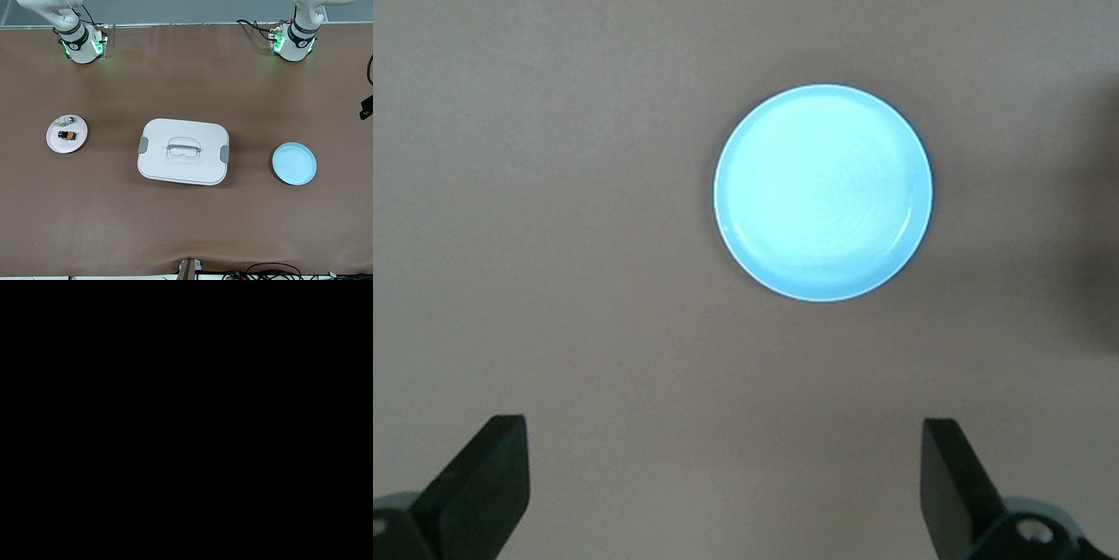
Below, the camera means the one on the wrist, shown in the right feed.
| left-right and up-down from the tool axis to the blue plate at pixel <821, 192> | Right 5.8 cm and up 3.6 cm. |
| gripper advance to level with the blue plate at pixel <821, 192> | 42.2 cm. |
